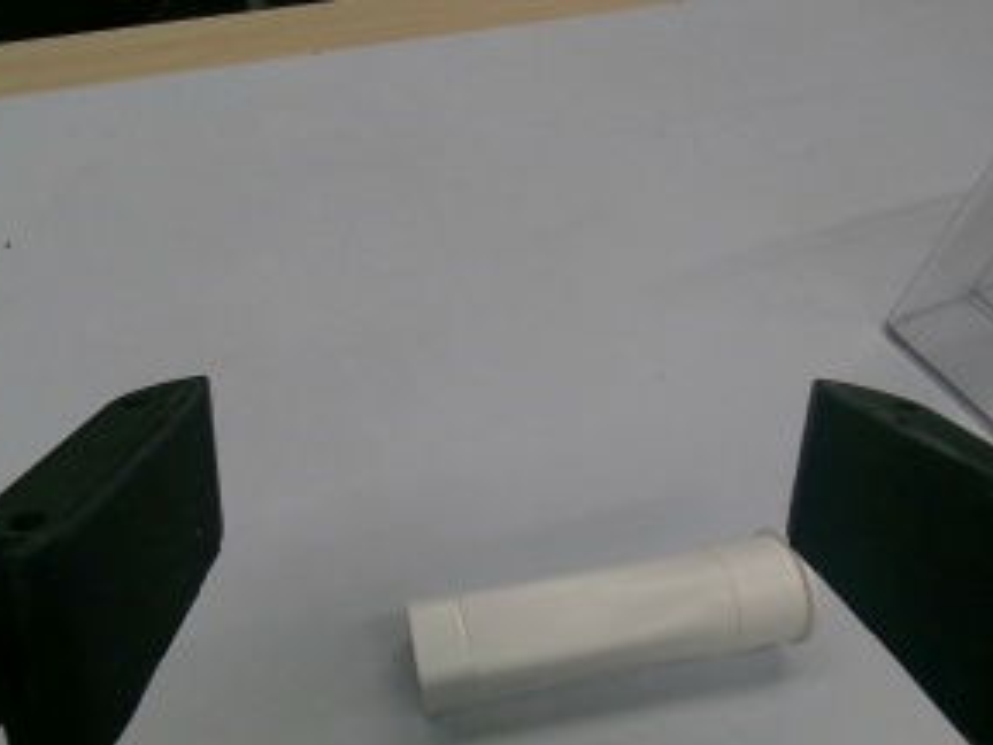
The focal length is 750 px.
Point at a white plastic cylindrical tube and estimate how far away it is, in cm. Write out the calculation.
Location: (708, 601)
Opposite edges: (601, 572), (621, 670)
Apparent span = sqrt((621 - 601)^2 + (670 - 572)^2) = 100 px
Real span: about 2.1 cm
Distance = focal length * real span / apparent span = 750 * 2.1 / 100 = 15.8 cm
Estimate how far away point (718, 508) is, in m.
0.21
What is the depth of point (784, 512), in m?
0.21
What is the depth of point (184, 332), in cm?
23.6
